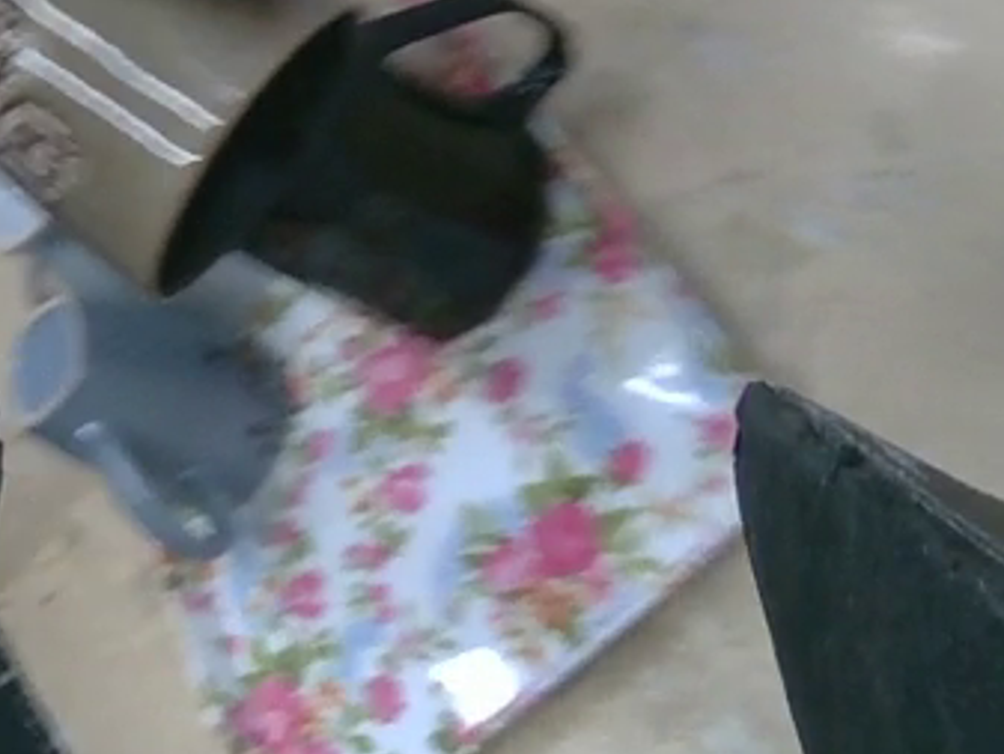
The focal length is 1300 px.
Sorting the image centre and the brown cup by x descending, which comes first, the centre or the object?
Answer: The centre
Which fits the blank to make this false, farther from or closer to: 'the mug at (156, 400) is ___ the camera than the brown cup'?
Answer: Closer to
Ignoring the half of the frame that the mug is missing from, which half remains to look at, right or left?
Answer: Left
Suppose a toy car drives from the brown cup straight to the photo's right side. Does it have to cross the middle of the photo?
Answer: Yes
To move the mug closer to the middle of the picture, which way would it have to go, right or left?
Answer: Right
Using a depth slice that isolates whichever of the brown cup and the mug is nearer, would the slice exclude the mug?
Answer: Yes
